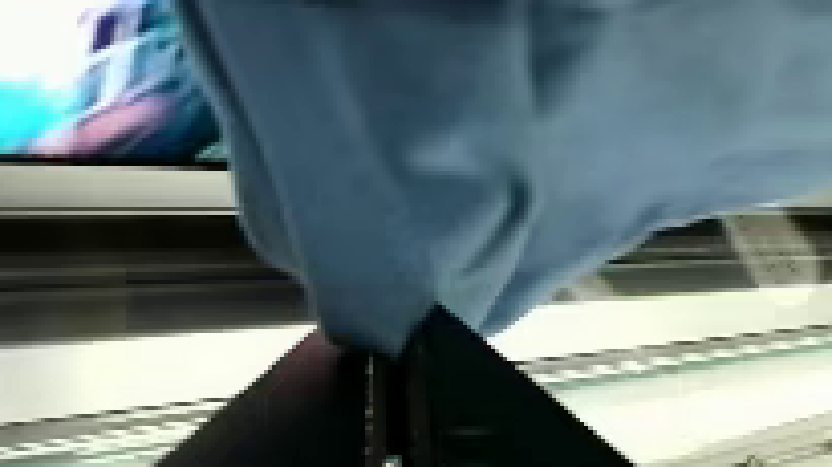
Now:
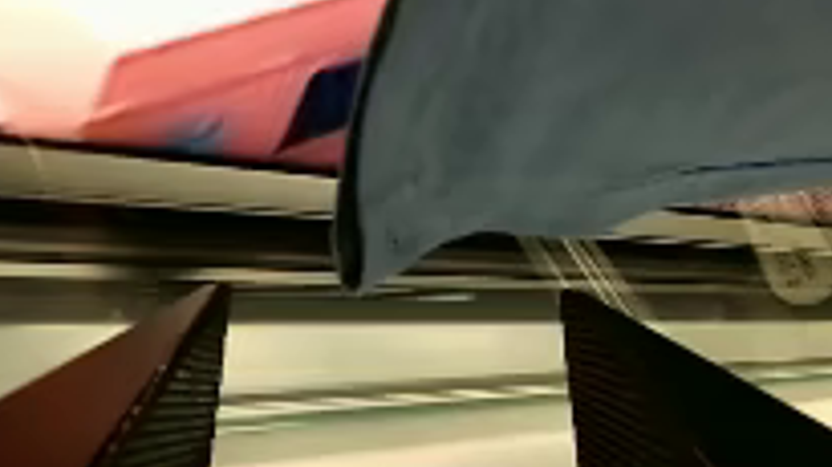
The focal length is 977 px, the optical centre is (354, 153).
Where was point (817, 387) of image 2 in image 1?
[798, 358]
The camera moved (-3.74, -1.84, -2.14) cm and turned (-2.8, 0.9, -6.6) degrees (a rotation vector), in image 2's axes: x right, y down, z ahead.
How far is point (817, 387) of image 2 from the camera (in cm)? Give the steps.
Same point in image 1: (798, 358)
Lens distortion: small
Corrected for the turn = (798, 358) rotated by (2.8, -0.9, 6.6) degrees = (752, 355)
Disparity in x = 752 - 817 = -65 px
Pixels from centre = 752 - 354 = 398 px
Depth = (focal length × move right - pixels from centre × move ahead) / disparity = (977 × (-3.74) - 398 × (-2.14)) / (-65) = (-3653.98 - (-851.72)) / (-65) = -2802.26 / (-65) = 43.1 cm
